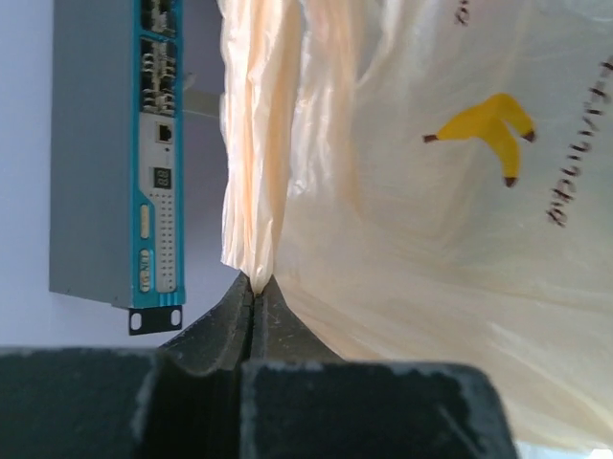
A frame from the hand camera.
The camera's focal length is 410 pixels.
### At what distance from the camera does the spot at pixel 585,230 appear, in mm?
approx. 203 mm

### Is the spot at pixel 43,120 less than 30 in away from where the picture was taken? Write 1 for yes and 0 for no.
1

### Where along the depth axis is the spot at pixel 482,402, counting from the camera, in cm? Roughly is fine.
approx. 3 cm

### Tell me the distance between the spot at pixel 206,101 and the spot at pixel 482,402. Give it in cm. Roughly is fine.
approx. 48 cm

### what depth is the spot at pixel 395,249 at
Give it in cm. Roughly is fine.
approx. 22 cm

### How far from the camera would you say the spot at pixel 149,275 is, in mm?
approx. 298 mm

